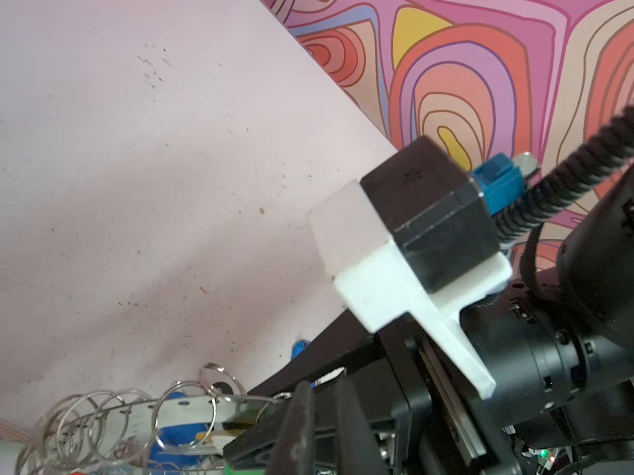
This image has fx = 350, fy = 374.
Q: Need the closer of the spot at (550, 338) and the spot at (488, 61) to the camera.
A: spot at (550, 338)
Q: From where this photo was taken, how far away is the spot at (576, 153) (cm)? Roughly is fine. Number only.
A: 9
Q: camera to the spot at (315, 52) distance pls
[cm] Roughly is fine. Number only.
A: 69
Q: Say the depth of the spot at (327, 245). [cm] Roughly is fine. Number only.
A: 9
